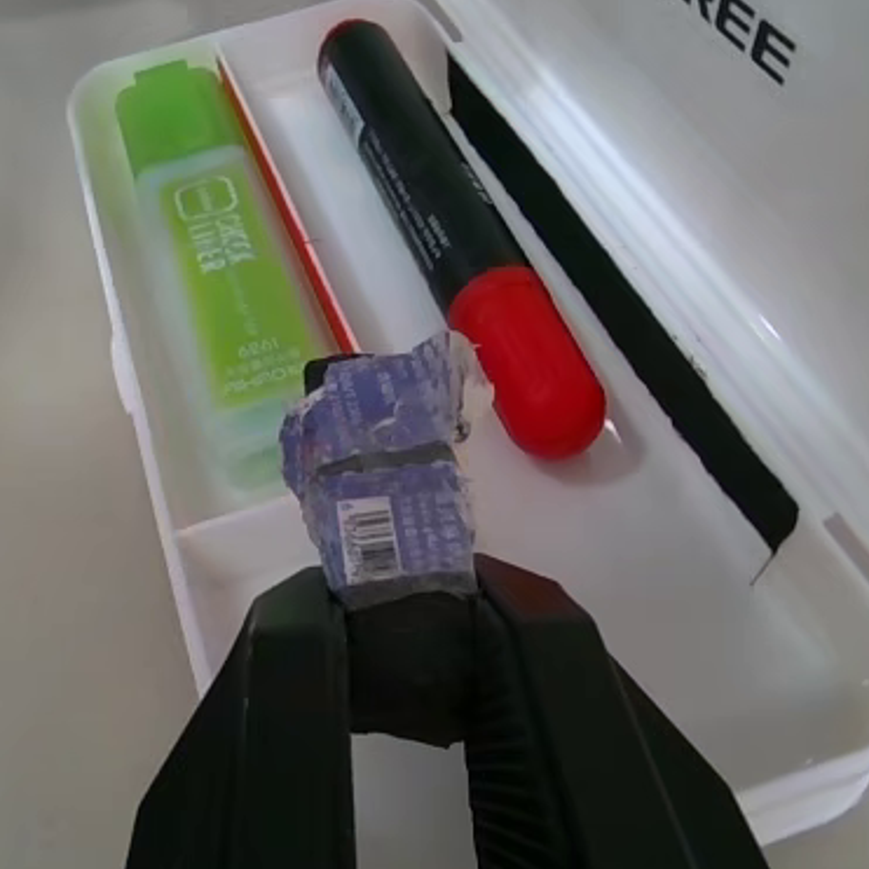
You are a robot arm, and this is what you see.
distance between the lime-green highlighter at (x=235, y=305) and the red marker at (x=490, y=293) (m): 0.043
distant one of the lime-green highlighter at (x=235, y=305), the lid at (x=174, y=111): lid
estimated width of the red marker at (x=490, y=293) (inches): 0.6
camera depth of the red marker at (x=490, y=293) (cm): 15.1
